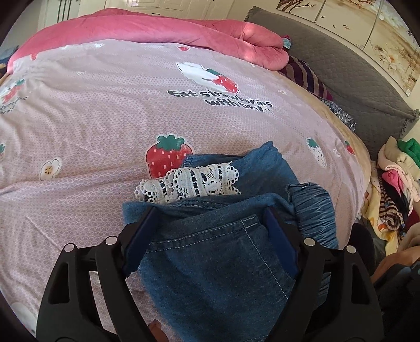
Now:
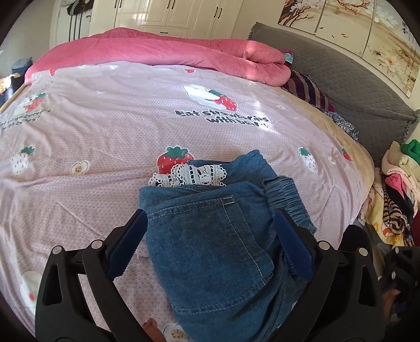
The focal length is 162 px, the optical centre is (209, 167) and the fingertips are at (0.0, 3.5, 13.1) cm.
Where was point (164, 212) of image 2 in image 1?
[170, 246]
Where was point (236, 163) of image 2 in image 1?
[250, 160]
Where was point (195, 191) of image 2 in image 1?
[204, 209]
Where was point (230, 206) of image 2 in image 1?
[255, 231]
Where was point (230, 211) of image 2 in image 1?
[256, 238]
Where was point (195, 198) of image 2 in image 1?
[206, 223]
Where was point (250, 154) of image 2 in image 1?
[265, 148]
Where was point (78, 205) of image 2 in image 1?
[49, 221]
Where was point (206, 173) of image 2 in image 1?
[214, 178]
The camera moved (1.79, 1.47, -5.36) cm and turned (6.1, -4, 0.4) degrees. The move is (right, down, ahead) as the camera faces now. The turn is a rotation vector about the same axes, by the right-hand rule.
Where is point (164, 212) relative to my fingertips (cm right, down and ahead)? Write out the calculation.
Match in image 1: (170, 246)
Lens distortion: large, but it mostly cancels out here
Corrected for the turn = (170, 246) rotated by (-6.1, 4, -0.4) degrees = (180, 267)
Disparity in y = 267 - 212 = 55 px
Pixels from centre = 267 - 167 = 100 px
Depth = (focal length × move down - pixels from centre × move ahead) / disparity = (162 × 1.47 - 100 × (-5.36)) / 55 = (238.14 - (-536)) / 55 = 774.14 / 55 = 14.1 cm
Right of the camera ≈ -4.1 cm
Down from the camera ≈ 4.1 cm
From the fingertips = (right, down, depth) - fingertips = (-4.1, 4.1, 14.1) - (0.0, 3.5, 13.1) = (-4.1, 0.6, 1.0) cm
Between the fingers? maybe
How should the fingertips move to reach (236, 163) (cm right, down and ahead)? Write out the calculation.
Match in image 1: (250, 160)
Lens distortion: small
Corrected for the turn = (250, 160) rotated by (-6.1, 4, -0.4) degrees = (262, 177)
Disparity in x = 262 - 236 = 26 px
Pixels from centre = 262 - 209 = 53 px
Depth = (focal length × move right - pixels from centre × move ahead) / disparity = (162 × 1.79 - 53 × (-5.36)) / 26 = (289.98 - (-284.08)) / 26 = 574.06 / 26 = 22.1 cm
Right of the camera = (x - centre x) × depth / focal length = (236 - 209) × 22.1 / 162 = 3.7 cm
Down from the camera = (y - centre y) × depth / focal length = (163 - 167) × 22.1 / 162 = -0.5 cm
From the fingertips = (right, down, depth) - fingertips = (3.7, -0.5, 22.1) - (0.0, 3.5, 13.1) = (3.7, -4.0, 9.0) cm
Between the fingers? no
